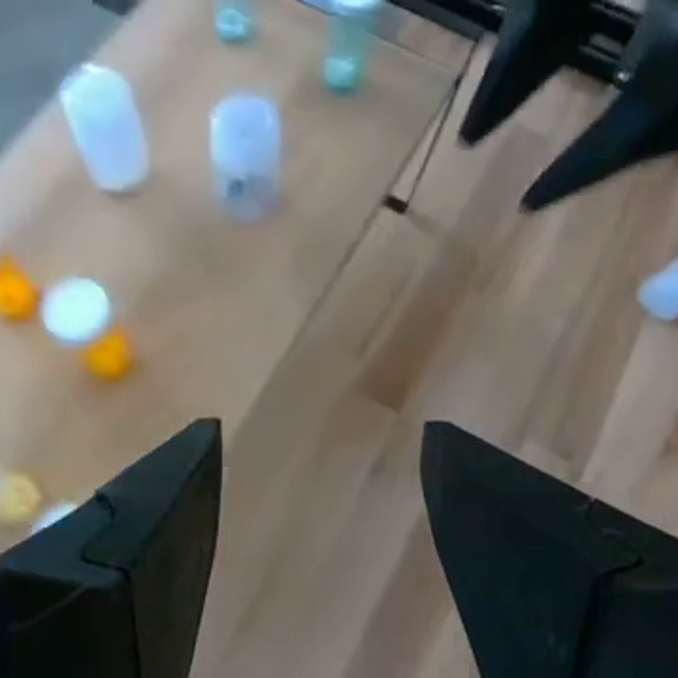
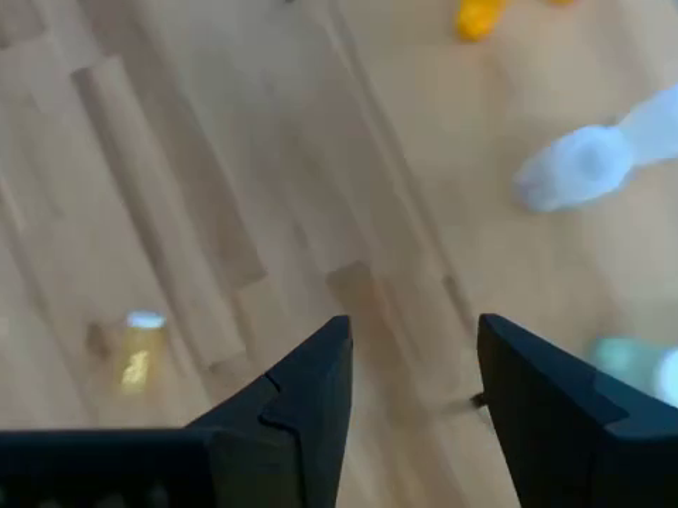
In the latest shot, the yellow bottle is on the left.
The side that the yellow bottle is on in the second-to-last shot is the left.
